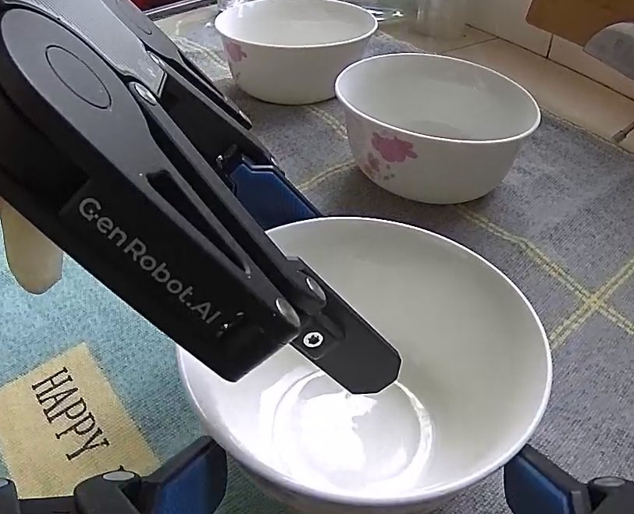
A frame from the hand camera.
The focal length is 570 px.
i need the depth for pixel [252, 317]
Estimated at 11.1 cm.
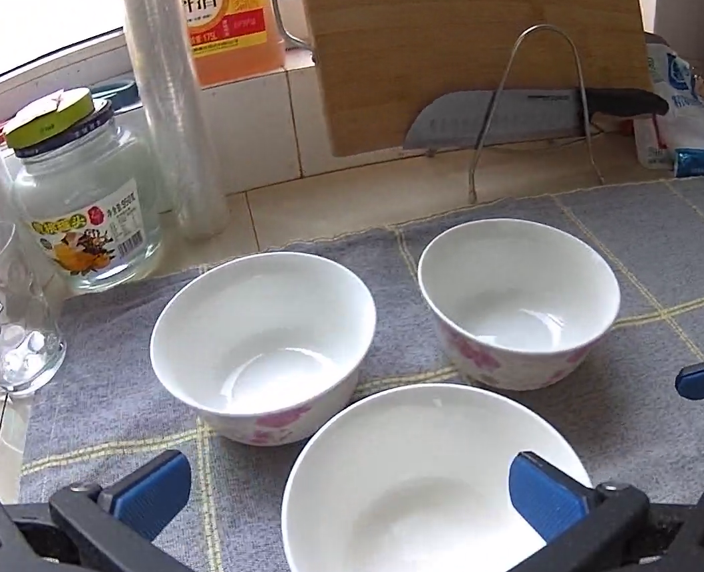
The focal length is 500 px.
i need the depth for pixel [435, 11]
Estimated at 35.3 cm.
